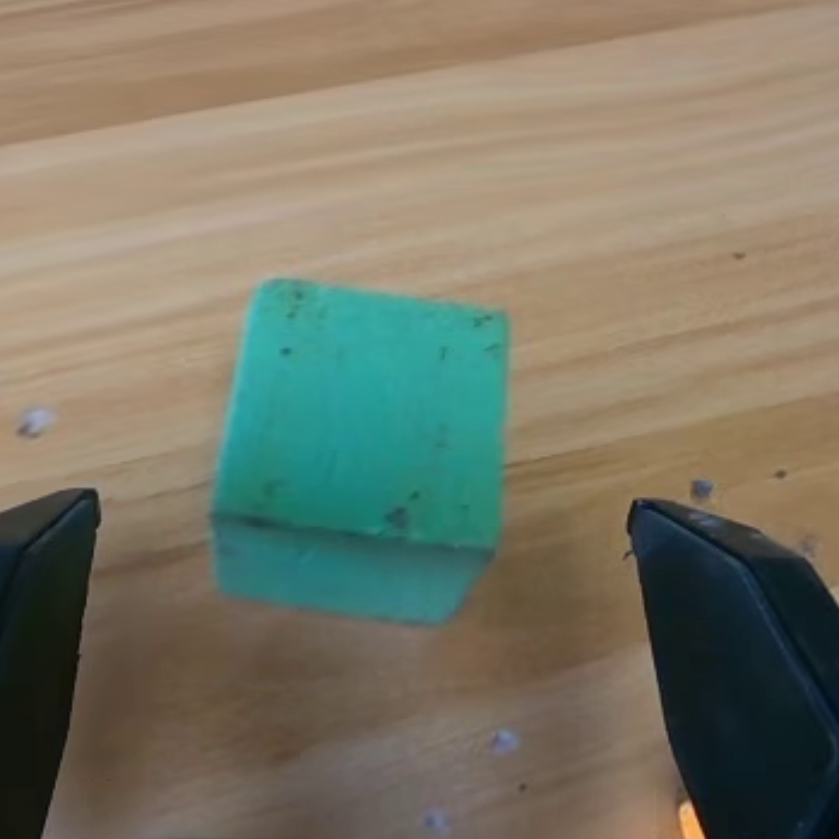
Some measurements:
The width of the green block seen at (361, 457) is 3.7 cm.
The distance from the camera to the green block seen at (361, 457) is 12.5 cm.
